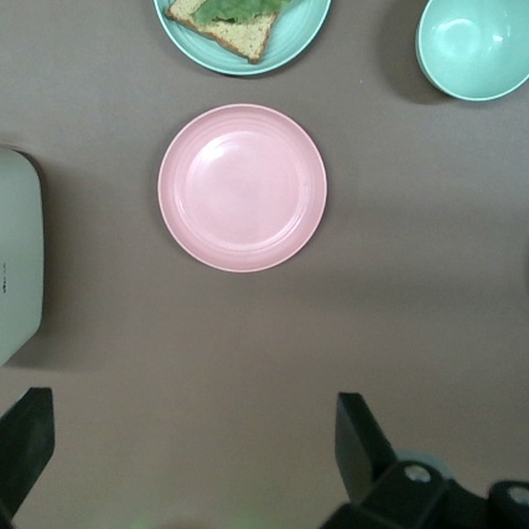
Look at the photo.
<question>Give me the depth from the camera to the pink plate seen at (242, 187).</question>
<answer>59.0 centimetres.</answer>
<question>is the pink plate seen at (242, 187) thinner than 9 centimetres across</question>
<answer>Nope</answer>
